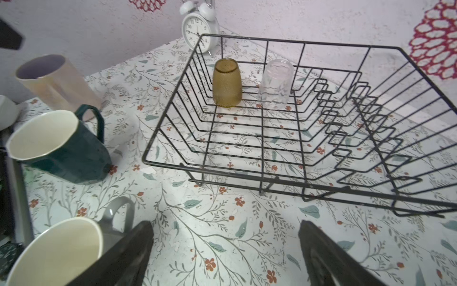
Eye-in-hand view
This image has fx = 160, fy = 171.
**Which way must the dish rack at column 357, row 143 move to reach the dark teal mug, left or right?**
Left

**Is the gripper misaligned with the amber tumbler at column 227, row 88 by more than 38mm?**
No

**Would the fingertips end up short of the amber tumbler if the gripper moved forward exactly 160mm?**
Yes

